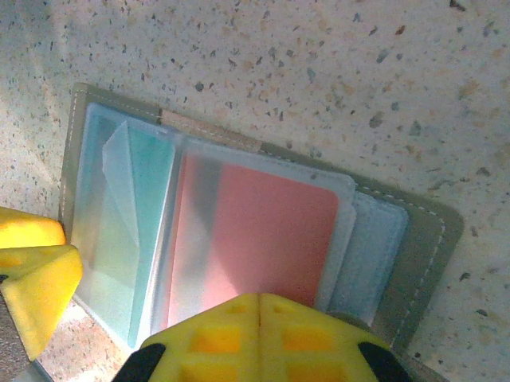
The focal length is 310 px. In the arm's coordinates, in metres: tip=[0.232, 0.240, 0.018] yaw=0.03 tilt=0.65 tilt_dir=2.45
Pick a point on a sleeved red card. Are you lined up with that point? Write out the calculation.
Sleeved red card: at (267, 231)
Where the gripper would land if lowered vertically: (276, 298)
Offset right in the image: about 0.001 m
Offset up in the image: about 0.023 m
Image right, in the arm's axes = (cos(yaw), sin(yaw)) = (cos(0.03), sin(0.03)) = (1.000, 0.030)
Image up, in the arm's axes = (-sin(yaw), cos(yaw)) = (-0.030, 1.000)
Move = offset right * image right + offset up * image up = 0.001 * (1.000, 0.030) + 0.023 * (-0.030, 1.000) = (0.000, 0.023) m
Target = tip + move = (0.232, 0.240) + (0.000, 0.023) = (0.232, 0.263) m
Distance to move = sqrt(0.000^2 + 0.023^2) = 0.023 m
Lined up (within 0.02 m)? 0.023 >= 0.02, so no
